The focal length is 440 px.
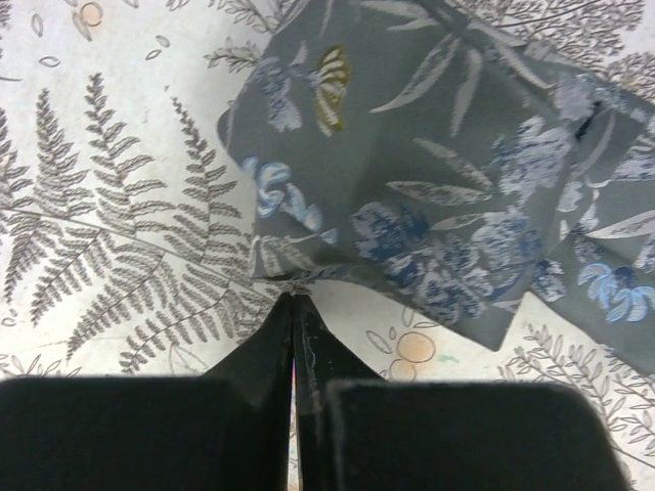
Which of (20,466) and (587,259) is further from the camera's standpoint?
(587,259)

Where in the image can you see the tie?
(474, 174)

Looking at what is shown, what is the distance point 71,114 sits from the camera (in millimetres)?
146

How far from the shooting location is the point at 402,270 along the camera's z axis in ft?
0.344

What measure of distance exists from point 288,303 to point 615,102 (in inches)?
4.33

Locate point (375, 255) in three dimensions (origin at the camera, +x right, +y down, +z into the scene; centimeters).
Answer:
(1.1, 0.2, 10.5)

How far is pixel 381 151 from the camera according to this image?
97 millimetres

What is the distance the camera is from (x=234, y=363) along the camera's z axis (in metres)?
0.086

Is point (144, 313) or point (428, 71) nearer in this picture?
point (428, 71)

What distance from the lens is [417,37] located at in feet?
0.289

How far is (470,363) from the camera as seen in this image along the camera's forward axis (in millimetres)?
155

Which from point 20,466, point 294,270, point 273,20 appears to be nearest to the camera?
point 20,466

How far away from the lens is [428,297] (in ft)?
0.349

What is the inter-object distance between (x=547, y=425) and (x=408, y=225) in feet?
0.240

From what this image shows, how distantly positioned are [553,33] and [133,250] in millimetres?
153

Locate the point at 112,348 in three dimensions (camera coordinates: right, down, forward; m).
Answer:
(-0.079, 0.038, 0.157)

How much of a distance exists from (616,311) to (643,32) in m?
0.085

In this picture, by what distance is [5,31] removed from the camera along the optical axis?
0.468 ft
